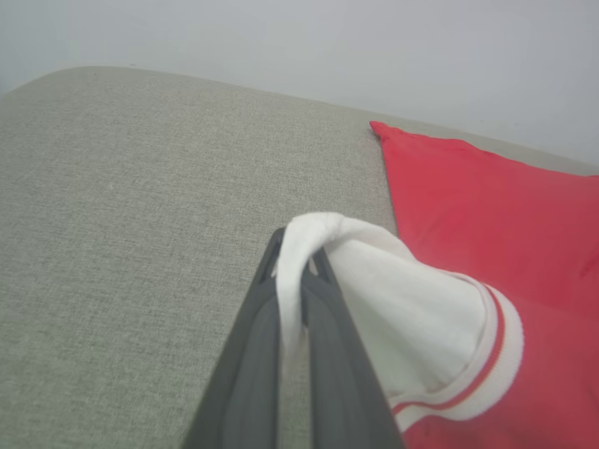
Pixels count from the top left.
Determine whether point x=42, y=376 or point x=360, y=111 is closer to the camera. point x=42, y=376
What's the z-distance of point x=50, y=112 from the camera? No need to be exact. approx. 29 centimeters
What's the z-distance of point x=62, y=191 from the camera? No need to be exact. approx. 22 centimeters
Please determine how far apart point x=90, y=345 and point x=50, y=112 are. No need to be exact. approx. 26 centimeters
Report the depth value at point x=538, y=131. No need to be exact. approx. 59 centimeters
